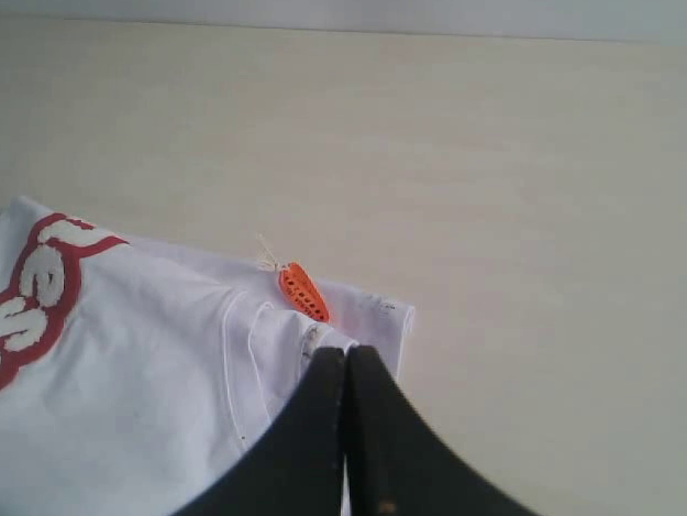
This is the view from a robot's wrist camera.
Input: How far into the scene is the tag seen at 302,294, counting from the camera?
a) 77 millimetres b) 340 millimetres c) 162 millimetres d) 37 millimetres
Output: b
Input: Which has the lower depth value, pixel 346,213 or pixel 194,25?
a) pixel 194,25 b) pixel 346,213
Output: b
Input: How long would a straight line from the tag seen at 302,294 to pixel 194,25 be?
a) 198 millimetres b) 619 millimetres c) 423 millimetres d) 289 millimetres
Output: c
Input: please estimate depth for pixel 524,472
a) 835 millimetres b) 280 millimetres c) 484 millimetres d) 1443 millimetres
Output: b
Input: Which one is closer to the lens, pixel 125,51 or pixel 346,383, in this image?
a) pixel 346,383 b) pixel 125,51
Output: a
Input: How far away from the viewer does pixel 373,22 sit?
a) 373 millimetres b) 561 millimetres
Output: b
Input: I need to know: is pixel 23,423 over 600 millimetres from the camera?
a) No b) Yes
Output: a
